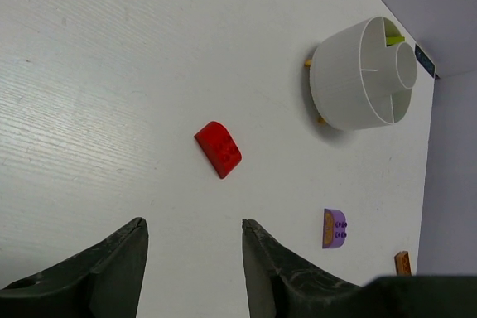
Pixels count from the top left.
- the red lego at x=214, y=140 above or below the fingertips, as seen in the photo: above
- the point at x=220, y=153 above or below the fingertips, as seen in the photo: above
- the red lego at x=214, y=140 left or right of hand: right
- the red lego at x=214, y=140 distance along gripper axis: 20 cm
